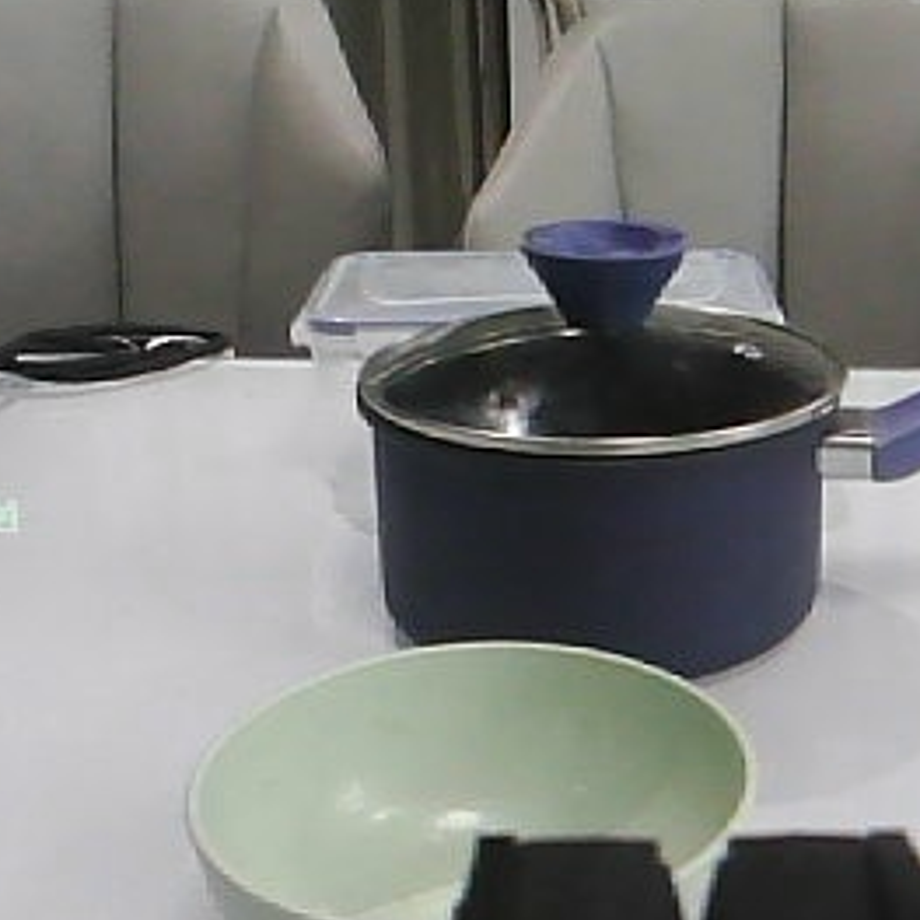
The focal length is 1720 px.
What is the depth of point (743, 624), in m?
0.593
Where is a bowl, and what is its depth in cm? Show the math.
Location: (341, 809)
Endpoints: (218, 909), (722, 710)
Apparent size = sqrt((722 - 218)^2 + (909 - 710)^2) = 542 px
Physical size: about 13.7 cm
Depth = focal length * physical size / apparent size = 1720 * 13.7 / 542 = 43.5 cm
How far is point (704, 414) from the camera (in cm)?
60.5
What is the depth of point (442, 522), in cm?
57.3
